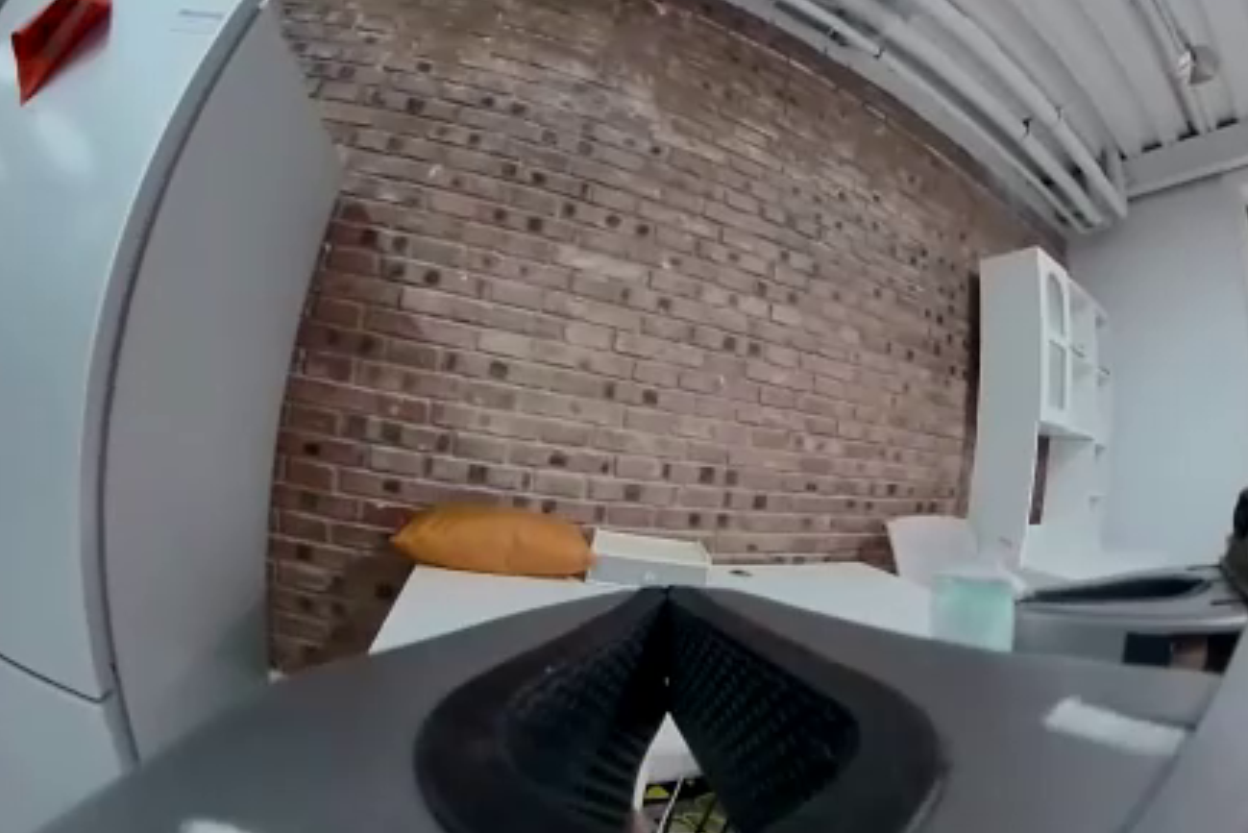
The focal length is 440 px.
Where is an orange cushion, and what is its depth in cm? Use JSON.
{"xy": [456, 537], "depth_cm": 73.2}
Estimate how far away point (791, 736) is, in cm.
6.5
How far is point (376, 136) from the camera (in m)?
0.841
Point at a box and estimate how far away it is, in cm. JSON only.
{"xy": [624, 557], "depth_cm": 83.6}
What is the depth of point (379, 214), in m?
0.845
